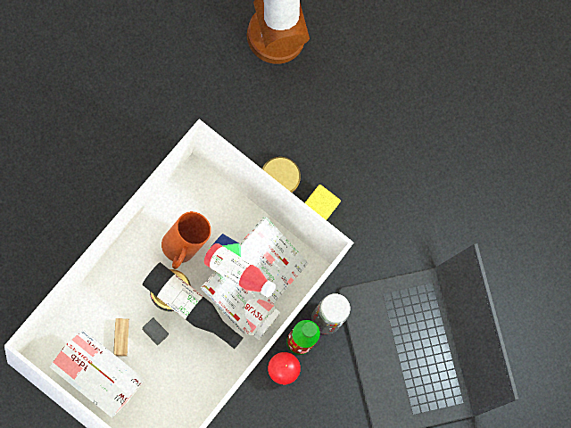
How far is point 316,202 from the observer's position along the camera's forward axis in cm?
366.2

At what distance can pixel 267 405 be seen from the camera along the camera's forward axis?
3.586 meters

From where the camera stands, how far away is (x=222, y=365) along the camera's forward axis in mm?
3591

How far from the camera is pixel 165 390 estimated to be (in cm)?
356.4

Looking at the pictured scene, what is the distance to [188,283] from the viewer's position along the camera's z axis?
3.588m

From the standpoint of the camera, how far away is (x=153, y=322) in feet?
11.685

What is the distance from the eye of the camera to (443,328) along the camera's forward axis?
3.659 m

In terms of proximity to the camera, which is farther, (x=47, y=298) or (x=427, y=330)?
(x=427, y=330)

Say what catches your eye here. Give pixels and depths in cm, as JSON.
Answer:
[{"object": "laptop", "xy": [429, 345], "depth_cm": 364.6}, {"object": "book", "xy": [270, 262], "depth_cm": 357.1}]

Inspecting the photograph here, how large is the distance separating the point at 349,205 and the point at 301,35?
1.250 ft

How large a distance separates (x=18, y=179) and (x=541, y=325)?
3.796 feet

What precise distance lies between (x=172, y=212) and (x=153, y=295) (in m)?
0.194

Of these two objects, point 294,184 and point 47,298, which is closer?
point 47,298

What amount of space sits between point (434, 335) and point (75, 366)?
76.4cm

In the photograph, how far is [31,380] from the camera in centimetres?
349.7

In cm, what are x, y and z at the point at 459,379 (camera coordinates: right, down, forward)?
(36.6, 34.9, 363.8)

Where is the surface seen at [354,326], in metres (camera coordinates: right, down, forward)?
(0.146, 0.238, 3.636)
